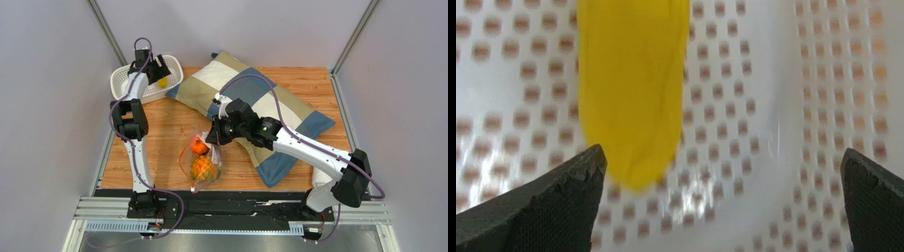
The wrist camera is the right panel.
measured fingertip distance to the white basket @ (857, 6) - 9.7 cm
